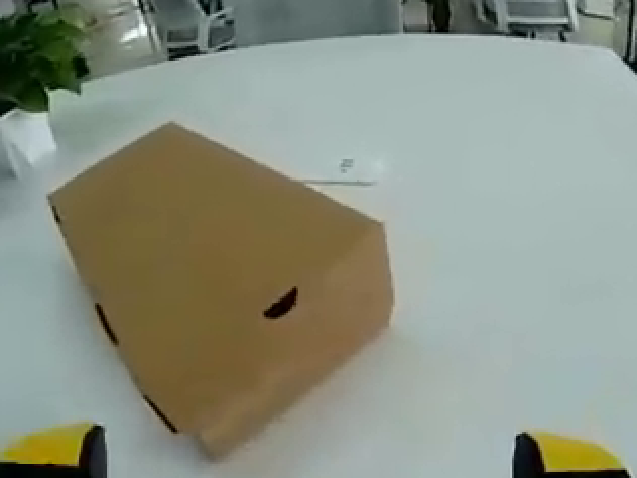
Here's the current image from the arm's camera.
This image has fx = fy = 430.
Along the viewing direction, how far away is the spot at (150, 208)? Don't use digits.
Thirty-two centimetres
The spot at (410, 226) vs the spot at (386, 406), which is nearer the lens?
The spot at (386, 406)
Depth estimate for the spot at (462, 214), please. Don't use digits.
Forty-three centimetres
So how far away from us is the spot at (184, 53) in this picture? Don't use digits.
Two hundred forty-three centimetres
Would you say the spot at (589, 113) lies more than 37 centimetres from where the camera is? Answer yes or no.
Yes
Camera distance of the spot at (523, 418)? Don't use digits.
Twenty-five centimetres
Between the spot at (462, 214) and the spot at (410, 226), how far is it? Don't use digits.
Six centimetres
